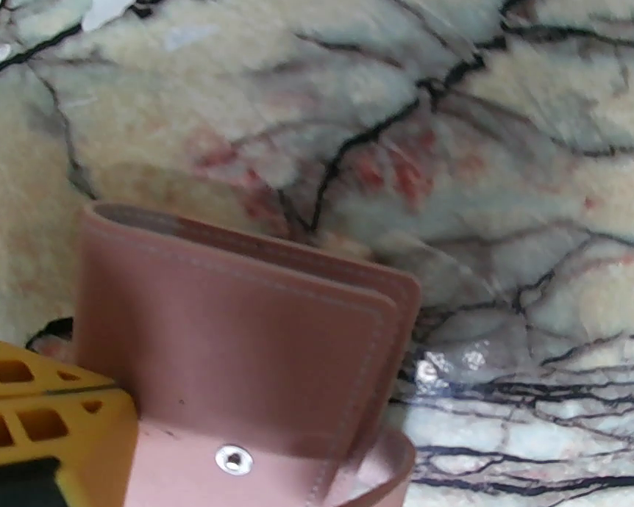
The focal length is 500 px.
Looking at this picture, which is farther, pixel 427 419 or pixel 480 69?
pixel 427 419

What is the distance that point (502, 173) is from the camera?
10.5 centimetres

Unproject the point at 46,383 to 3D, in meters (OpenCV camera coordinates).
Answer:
(-0.061, 0.030, 0.097)

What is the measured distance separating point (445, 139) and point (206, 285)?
6.0cm

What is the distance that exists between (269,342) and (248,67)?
60 mm

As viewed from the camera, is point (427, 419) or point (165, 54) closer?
point (165, 54)

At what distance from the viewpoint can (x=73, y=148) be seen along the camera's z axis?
11.1 cm

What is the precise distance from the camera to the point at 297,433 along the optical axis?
0.349 ft

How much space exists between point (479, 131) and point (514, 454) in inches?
3.55

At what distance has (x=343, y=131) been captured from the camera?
10.6 cm

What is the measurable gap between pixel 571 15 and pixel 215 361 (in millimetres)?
114

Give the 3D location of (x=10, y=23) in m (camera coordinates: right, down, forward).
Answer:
(-0.082, -0.063, 0.103)

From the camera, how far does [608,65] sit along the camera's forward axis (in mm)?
96

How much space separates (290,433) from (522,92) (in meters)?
0.093

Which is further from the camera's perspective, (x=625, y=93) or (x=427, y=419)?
(x=427, y=419)

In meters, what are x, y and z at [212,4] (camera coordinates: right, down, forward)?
(-0.023, -0.057, 0.100)

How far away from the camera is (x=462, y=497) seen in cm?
13.1

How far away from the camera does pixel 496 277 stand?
11.2 cm

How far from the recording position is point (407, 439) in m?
0.120

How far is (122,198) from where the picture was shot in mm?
114
